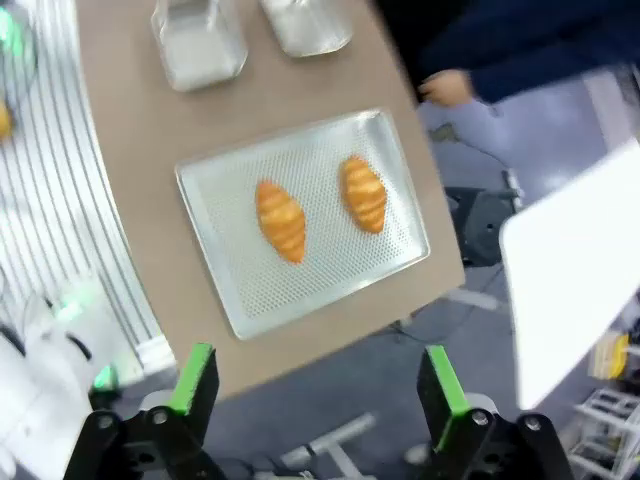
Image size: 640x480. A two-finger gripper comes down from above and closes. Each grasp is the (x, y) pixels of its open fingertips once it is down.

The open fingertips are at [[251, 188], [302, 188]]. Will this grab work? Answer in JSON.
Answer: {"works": false, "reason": "slips"}

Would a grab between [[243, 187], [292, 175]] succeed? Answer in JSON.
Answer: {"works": false, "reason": "slips"}

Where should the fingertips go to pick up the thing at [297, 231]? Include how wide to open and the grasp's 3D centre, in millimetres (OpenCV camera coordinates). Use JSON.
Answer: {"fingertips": [[255, 229], [307, 219]], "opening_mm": 89, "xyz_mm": [-64, -38, 593]}

